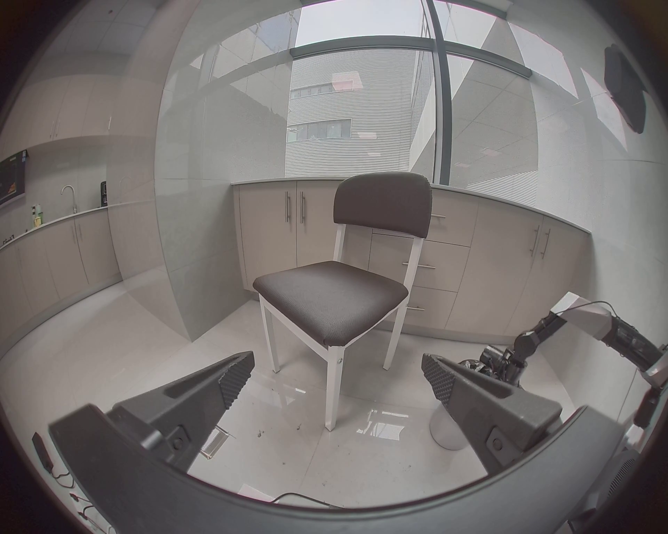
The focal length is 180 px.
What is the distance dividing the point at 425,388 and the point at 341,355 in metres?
0.567

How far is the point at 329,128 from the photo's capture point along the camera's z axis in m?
1.165

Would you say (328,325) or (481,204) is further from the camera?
(481,204)

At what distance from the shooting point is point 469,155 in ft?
2.944

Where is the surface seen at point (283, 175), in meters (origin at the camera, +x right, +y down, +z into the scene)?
(-0.410, -0.753, 1.356)

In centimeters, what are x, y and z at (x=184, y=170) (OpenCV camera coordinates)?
(-66.3, -42.8, 59.5)

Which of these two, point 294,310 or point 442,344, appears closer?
point 294,310

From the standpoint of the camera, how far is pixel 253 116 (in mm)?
875

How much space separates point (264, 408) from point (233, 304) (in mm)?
719

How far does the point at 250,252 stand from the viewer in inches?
39.98

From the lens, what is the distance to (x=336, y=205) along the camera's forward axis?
722 mm

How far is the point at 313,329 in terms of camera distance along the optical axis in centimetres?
35.1

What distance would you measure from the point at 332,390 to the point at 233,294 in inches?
36.59

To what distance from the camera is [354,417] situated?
526mm

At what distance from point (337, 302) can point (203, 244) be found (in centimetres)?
78.6

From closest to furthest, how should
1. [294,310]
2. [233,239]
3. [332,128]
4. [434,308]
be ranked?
[294,310] < [434,308] < [233,239] < [332,128]

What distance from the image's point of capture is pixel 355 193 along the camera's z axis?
2.130ft

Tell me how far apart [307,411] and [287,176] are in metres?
1.570

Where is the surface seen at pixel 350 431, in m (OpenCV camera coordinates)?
(0.057, 0.559, 0.472)

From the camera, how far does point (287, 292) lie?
460 millimetres

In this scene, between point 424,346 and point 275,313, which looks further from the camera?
point 424,346

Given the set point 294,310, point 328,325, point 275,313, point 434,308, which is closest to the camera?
point 328,325

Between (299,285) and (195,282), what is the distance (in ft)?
2.173
